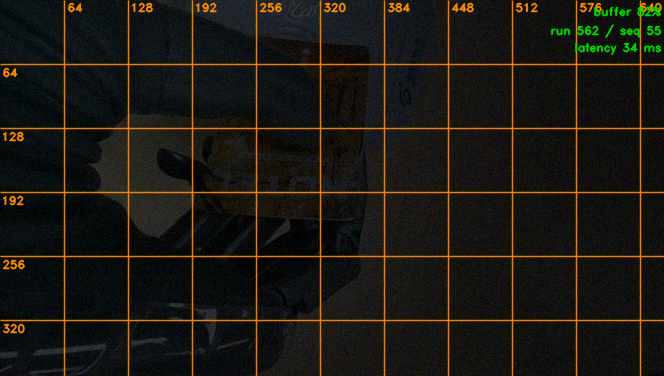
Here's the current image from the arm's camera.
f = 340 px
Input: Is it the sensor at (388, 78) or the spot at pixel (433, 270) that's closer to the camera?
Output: sensor at (388, 78)
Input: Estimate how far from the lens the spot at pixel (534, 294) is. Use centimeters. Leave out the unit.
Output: 28.6
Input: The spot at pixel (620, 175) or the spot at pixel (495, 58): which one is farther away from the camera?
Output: spot at pixel (620, 175)
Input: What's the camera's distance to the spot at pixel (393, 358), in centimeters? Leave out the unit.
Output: 24.6
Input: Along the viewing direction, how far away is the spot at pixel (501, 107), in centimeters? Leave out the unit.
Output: 22.4
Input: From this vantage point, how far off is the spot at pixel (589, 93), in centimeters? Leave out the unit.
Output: 25.4
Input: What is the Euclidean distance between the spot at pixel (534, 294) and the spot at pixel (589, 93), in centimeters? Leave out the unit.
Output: 16.6
